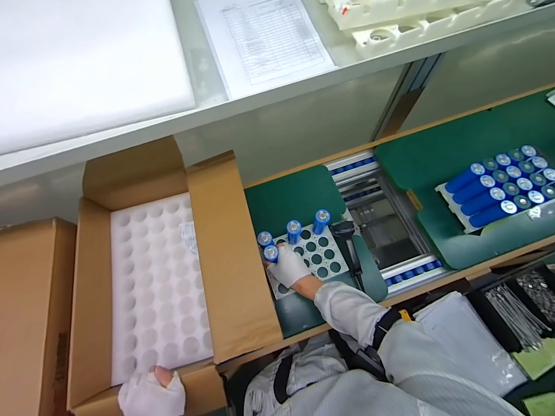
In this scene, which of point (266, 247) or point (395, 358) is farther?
point (266, 247)

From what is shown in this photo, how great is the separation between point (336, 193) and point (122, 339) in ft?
2.48

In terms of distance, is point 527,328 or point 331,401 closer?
point 331,401

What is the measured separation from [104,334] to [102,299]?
8.4 centimetres

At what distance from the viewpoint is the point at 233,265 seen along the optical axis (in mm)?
508

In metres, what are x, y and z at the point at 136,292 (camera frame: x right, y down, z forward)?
(-0.388, 0.232, 0.643)

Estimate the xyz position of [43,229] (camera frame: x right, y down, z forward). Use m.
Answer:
(-0.589, 0.054, 0.589)

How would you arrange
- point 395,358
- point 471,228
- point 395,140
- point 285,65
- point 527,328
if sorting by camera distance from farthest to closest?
1. point 395,140
2. point 471,228
3. point 527,328
4. point 395,358
5. point 285,65

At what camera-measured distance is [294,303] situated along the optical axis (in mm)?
767

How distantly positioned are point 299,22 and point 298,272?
51.4cm

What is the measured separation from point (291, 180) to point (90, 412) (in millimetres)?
781

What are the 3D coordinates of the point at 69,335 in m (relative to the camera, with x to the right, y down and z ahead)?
(-0.457, 0.281, 0.513)

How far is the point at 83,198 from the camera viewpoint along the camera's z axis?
24.83 inches

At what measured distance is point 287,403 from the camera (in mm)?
401

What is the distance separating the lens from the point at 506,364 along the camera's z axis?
2.057 feet

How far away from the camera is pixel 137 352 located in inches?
23.19

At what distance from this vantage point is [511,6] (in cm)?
31.8

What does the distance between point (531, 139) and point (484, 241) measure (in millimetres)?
648

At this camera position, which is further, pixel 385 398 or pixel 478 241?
pixel 478 241

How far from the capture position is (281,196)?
0.86 metres

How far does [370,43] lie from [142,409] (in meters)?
0.68

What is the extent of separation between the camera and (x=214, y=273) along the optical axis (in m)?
0.51

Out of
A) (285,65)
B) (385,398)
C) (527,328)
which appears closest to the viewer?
(385,398)
